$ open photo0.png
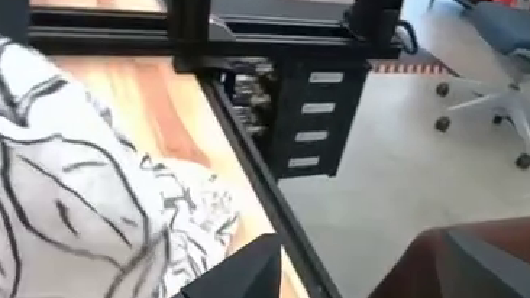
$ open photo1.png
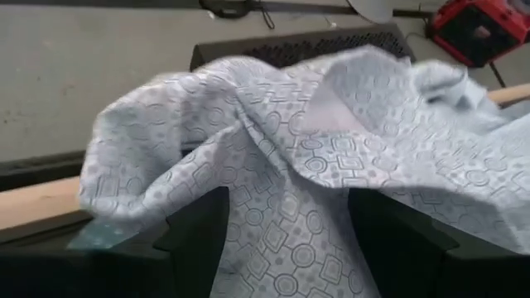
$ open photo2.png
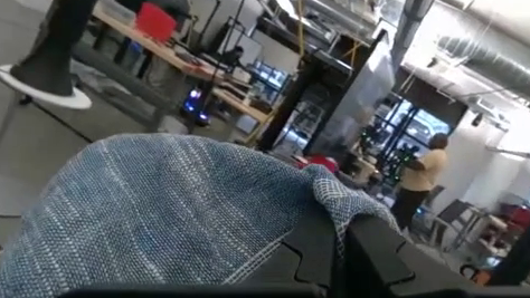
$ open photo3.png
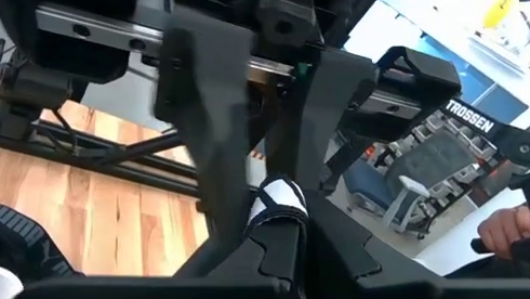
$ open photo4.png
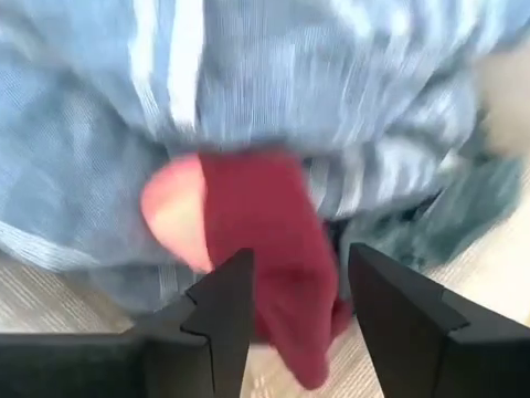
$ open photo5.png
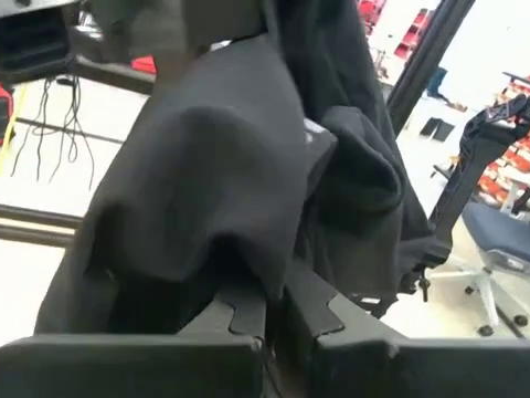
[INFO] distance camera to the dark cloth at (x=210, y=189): 0.09 m
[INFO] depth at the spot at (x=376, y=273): 0.16 m
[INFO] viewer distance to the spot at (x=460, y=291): 2.28 m
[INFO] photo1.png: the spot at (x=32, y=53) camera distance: 0.90 m
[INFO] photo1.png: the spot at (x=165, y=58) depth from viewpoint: 1.07 m
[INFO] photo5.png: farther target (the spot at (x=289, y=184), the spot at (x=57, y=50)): the spot at (x=57, y=50)
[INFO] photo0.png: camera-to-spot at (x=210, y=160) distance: 0.38 m
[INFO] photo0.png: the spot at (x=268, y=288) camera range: 0.09 m
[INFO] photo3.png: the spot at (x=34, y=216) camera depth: 0.50 m
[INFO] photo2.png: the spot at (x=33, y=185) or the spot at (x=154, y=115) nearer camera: the spot at (x=33, y=185)
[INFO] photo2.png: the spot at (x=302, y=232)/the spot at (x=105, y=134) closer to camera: the spot at (x=302, y=232)
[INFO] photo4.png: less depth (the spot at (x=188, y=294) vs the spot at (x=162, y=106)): the spot at (x=188, y=294)
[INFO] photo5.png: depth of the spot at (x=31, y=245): 0.59 m
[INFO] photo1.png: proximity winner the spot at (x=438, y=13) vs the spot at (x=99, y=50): the spot at (x=99, y=50)
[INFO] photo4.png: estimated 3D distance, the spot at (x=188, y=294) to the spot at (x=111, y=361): 0.04 m
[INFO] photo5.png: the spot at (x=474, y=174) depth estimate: 0.73 m
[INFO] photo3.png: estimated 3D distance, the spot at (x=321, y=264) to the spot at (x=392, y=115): 0.13 m
